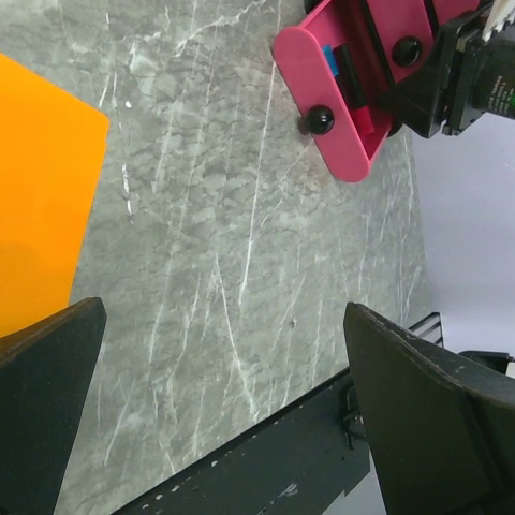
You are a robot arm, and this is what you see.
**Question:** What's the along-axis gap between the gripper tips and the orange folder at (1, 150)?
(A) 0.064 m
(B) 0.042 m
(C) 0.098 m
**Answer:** C

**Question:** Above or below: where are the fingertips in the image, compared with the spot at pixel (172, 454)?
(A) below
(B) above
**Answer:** B

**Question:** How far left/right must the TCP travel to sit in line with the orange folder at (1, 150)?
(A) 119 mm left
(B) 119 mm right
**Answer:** A

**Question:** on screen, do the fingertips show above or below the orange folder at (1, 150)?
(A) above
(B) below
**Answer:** B

